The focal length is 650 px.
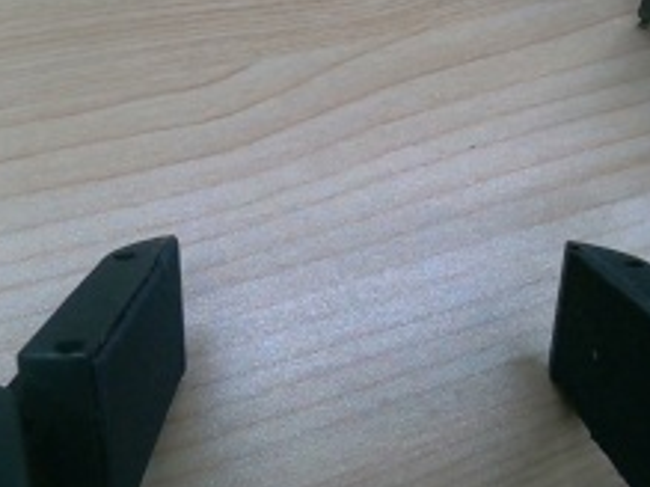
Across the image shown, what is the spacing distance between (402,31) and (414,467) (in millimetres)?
97

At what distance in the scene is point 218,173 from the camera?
0.127 metres

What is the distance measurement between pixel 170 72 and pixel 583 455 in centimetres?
11.0

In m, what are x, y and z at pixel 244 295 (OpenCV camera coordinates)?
(-0.014, 0.009, 0.114)

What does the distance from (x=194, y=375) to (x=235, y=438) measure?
1.3 cm

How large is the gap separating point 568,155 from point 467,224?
28 mm

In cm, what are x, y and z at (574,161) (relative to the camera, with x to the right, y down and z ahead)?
(5.1, -1.7, 13.2)

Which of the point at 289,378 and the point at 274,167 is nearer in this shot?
the point at 289,378

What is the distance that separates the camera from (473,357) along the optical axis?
0.362 feet

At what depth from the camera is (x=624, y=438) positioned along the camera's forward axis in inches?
3.07

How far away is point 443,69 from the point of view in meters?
0.144

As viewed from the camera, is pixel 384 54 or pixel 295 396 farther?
pixel 384 54

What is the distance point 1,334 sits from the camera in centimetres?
10.9

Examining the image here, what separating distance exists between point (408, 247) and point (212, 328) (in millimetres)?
39

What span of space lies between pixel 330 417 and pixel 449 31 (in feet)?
0.308

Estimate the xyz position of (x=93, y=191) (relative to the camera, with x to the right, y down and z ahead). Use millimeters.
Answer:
(-45, -10, 124)

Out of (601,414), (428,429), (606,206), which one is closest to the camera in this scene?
(601,414)

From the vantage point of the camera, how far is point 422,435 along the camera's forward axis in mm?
103

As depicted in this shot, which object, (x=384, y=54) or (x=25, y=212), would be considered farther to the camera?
(x=384, y=54)

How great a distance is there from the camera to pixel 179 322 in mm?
91

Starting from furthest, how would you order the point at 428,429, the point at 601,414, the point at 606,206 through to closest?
the point at 606,206
the point at 428,429
the point at 601,414

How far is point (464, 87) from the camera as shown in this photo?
141mm

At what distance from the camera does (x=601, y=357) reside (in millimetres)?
82
